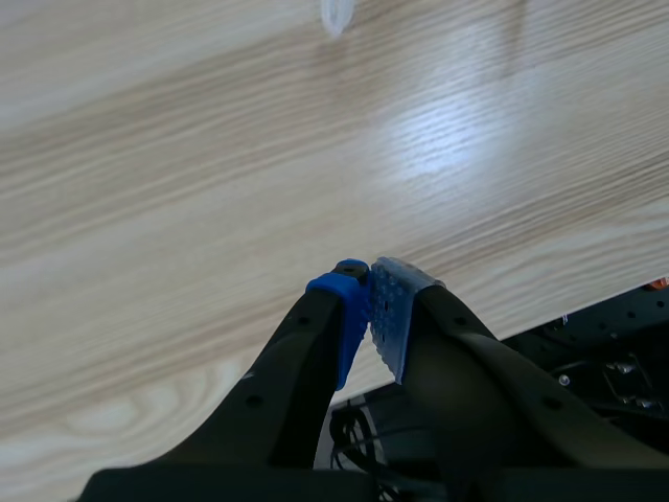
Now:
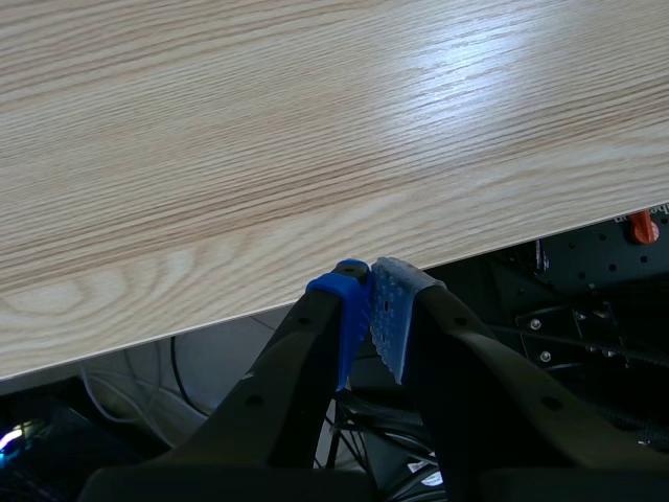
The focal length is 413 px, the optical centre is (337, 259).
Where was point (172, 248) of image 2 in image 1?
[220, 358]
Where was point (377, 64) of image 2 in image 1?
[390, 173]
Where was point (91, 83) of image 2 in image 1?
[137, 213]
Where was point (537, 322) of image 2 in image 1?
[566, 378]
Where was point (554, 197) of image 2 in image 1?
[567, 278]
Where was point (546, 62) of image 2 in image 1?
[540, 157]
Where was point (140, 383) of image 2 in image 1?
hidden
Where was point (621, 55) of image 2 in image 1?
[606, 145]
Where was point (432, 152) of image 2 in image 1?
[449, 247]
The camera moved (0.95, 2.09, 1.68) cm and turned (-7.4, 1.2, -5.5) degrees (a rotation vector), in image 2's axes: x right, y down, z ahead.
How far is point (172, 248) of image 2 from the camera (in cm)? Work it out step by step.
Same point in image 1: (220, 358)
Lens distortion: small
Without the rotation = (220, 358) rotated by (7.4, -1.2, 5.5) degrees = (207, 292)
Disparity in y = 292 - 248 = 44 px
Pixels from centre = 292 - 259 = 33 px
Depth = (focal length * move down - pixels from centre * move ahead) / disparity = (413 * 2.09 - 33 * 1.68) / 44 = (863.17 - 55.44) / 44 = 807.73 / 44 = 18.4 cm
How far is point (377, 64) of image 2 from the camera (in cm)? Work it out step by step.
Same point in image 1: (390, 173)
Lens distortion: small
Without the rotation = (390, 173) rotated by (7.4, -1.2, 5.5) degrees = (394, 121)
Disparity in y = 121 - 64 = 57 px
Pixels from centre = 121 - 259 = -138 px
Depth = (focal length * move down - pixels from centre * move ahead) / disparity = (413 * 2.09 - (-138) * 1.68) / 57 = (863.17 - (-231.84)) / 57 = 1095.01 / 57 = 19.2 cm
